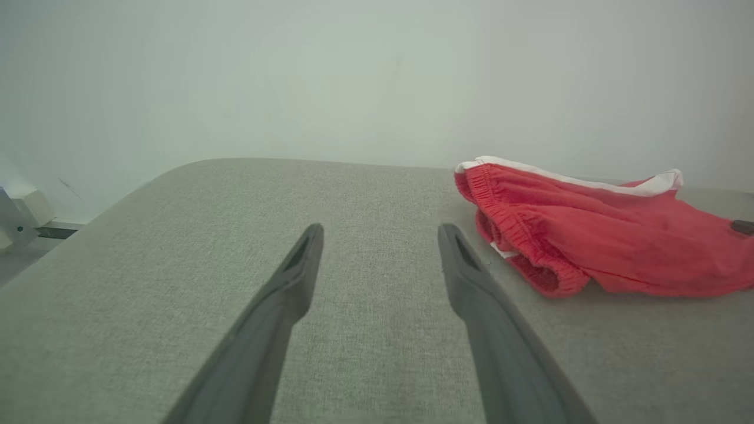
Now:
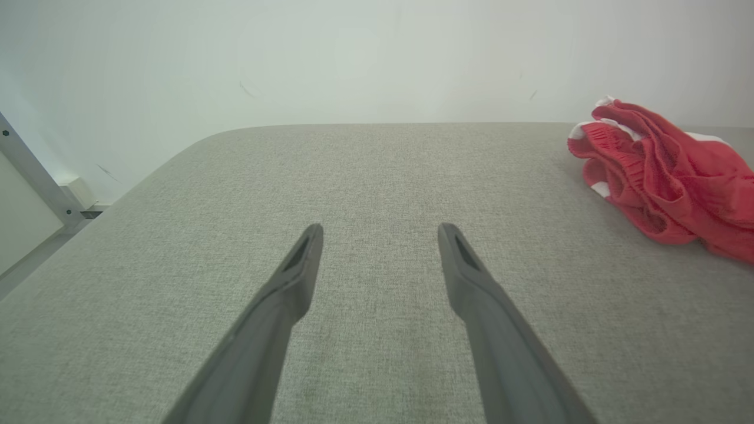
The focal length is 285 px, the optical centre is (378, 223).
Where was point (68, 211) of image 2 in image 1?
[19, 227]
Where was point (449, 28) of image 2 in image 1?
[451, 73]
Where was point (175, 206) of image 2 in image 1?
[127, 263]
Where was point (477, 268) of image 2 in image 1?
on the gripper
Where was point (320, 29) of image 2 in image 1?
[318, 60]
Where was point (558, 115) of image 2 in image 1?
[554, 167]
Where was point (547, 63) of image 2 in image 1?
[547, 116]
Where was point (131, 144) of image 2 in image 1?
[99, 160]
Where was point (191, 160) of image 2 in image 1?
[157, 197]
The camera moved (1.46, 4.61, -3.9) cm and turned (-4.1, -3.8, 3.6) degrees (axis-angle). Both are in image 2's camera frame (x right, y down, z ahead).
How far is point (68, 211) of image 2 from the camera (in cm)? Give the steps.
Same point in image 1: (19, 227)
Lens distortion: too large to triangulate
Estimated depth ≈ 67.9 cm
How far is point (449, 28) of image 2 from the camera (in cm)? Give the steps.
Same point in image 1: (451, 73)
Lens distortion: small
With the camera's turn undone = (451, 73) rotated by (4.1, 3.8, -3.6) degrees = (464, 37)
Disparity in x = 464 - 449 = 15 px
Pixels from centre = 464 - 378 = 86 px
Depth = (focal length * move right - pixels from centre * move ahead) / disparity = (285 * 1.46 - 86 * (-3.9)) / 15 = (416.1 - (-335.4)) / 15 = 751.5 / 15 = 50.1 cm
